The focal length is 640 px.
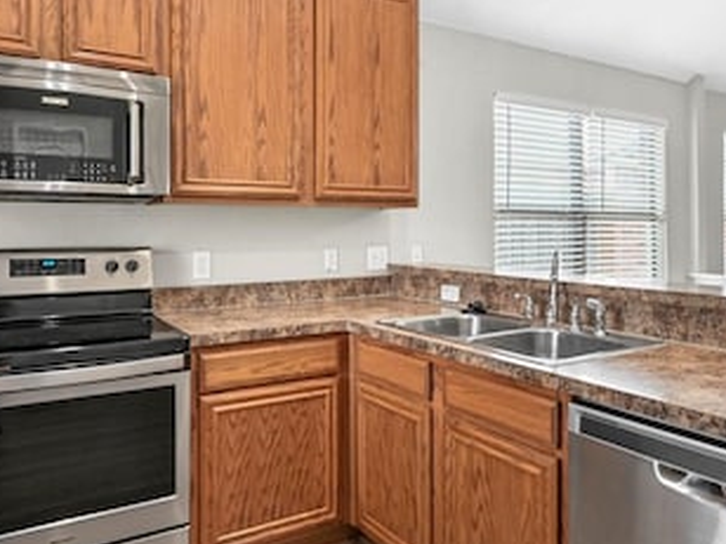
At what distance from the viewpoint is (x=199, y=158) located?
8.19ft

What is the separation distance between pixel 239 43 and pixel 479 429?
1746 mm

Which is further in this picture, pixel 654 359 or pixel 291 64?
pixel 291 64

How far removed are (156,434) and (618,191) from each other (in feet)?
13.2

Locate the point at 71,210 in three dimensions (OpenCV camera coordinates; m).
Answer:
(-1.16, -0.25, 2.53)

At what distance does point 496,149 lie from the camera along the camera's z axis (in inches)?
160

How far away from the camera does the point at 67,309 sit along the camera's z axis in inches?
95.4

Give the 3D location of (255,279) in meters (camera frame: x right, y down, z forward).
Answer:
(-0.51, 0.02, 3.01)

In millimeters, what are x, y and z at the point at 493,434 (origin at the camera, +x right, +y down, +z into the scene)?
(374, 461, 1870)

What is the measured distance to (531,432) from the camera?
1.74 metres

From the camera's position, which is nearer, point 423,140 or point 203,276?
point 203,276

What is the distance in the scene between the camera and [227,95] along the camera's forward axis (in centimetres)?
254

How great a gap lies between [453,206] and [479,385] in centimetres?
205

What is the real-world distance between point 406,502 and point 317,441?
446 mm

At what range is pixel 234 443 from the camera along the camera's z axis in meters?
2.36

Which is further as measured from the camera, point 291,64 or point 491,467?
point 291,64

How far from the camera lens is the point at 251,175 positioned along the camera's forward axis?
2.62m

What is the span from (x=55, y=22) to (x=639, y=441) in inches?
86.8

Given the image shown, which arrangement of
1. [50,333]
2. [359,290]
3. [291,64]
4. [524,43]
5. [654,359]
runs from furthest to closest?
[524,43]
[359,290]
[291,64]
[50,333]
[654,359]

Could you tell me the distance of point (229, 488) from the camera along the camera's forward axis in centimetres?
236

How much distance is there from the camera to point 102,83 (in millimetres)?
2204

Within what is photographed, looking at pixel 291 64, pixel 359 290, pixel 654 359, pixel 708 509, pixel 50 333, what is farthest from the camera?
pixel 359 290

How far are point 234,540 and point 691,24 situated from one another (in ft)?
14.5
